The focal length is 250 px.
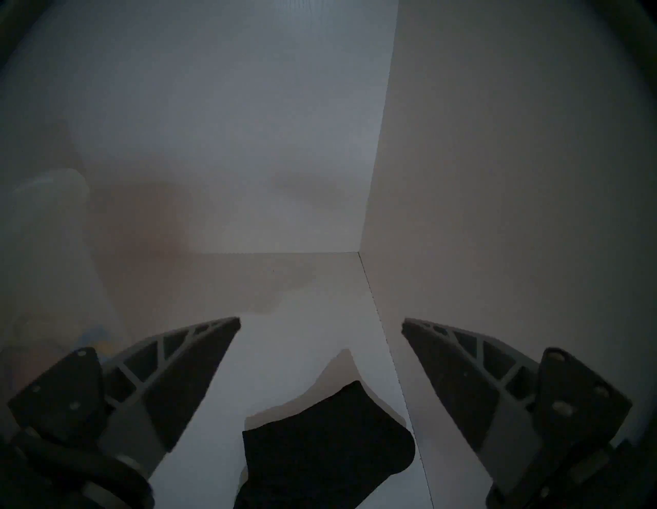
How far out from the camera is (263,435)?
24.2 centimetres

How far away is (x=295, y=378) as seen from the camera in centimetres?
30.0

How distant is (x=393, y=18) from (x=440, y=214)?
0.856 feet

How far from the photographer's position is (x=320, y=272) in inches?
17.67

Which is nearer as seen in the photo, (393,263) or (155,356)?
(155,356)

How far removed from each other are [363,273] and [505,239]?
1.001ft

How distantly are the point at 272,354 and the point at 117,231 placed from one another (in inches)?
14.40

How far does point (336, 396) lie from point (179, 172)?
38.7 centimetres

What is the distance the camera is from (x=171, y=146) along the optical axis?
33.8 cm

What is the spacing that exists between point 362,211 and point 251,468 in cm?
39.0

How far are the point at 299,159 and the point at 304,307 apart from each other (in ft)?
0.744

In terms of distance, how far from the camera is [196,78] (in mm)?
289

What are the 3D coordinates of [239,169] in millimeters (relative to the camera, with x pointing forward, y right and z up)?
(372, -131, 124)

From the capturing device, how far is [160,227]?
41.6cm

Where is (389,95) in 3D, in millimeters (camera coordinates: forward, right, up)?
(313, 87, 208)

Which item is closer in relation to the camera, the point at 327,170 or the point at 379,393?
the point at 379,393

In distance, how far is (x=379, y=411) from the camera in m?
0.275

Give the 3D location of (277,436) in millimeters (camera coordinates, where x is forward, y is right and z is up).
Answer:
(244, -50, -197)

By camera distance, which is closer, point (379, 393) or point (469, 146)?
point (469, 146)

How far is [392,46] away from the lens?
0.941 feet

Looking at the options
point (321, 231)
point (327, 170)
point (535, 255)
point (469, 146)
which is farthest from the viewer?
point (321, 231)

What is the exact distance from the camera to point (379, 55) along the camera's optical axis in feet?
0.961

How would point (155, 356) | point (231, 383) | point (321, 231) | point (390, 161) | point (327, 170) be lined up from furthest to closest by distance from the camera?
point (321, 231), point (327, 170), point (390, 161), point (231, 383), point (155, 356)
